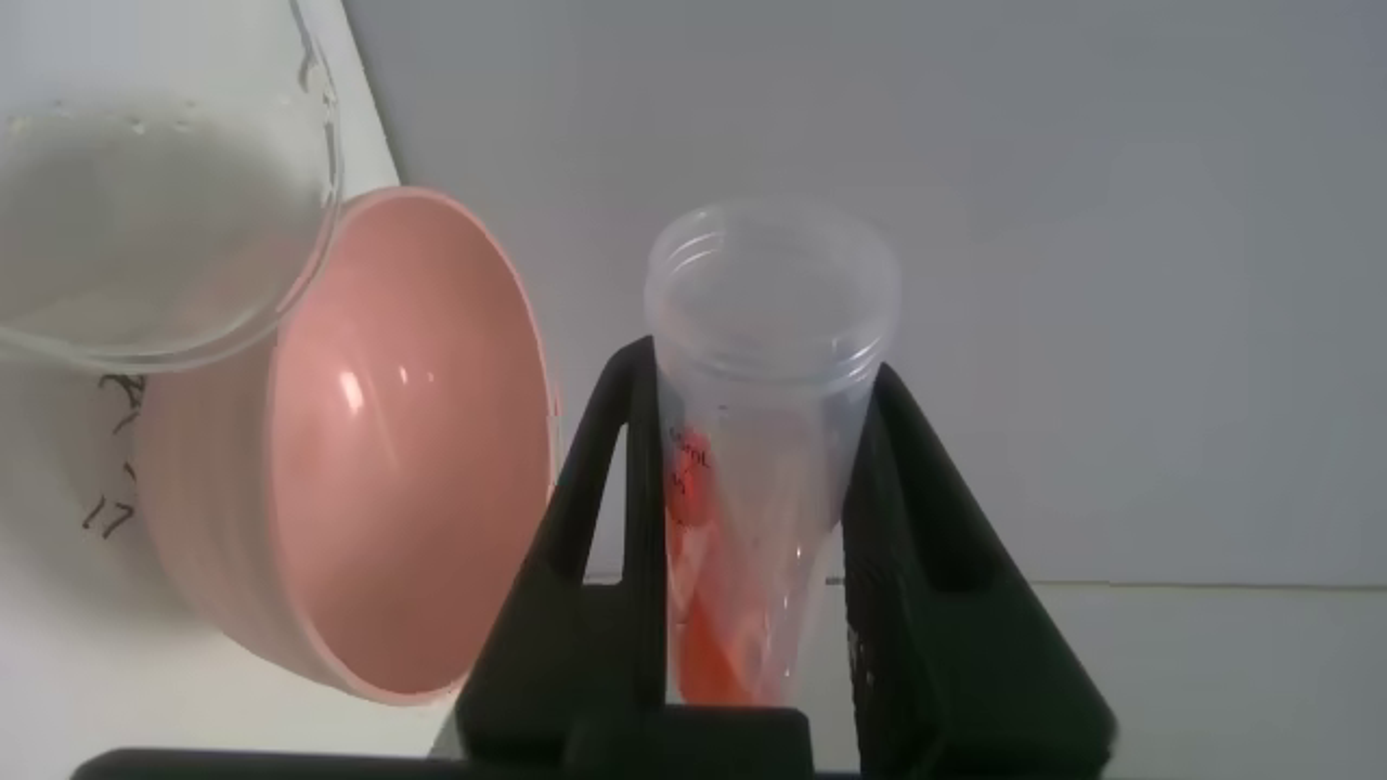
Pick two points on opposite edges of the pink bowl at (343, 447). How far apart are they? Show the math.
Real size ≈ 14.0 cm
Opposite edges: (207, 617), (534, 329)
Size in the image = √((534 - 207)² + (617 - 329)²) = 436 px
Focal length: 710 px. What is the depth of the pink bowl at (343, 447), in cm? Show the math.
Distance = focal length · real size / size in the image = 710 · 14.0 / 436 = 22.8 cm
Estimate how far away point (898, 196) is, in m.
0.283
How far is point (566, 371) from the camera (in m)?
0.348
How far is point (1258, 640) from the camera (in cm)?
37.1
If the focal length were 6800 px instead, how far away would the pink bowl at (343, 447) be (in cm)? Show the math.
Distance = focal length · real size / size in the image = 6800 · 14.0 / 436 = 218.3 cm
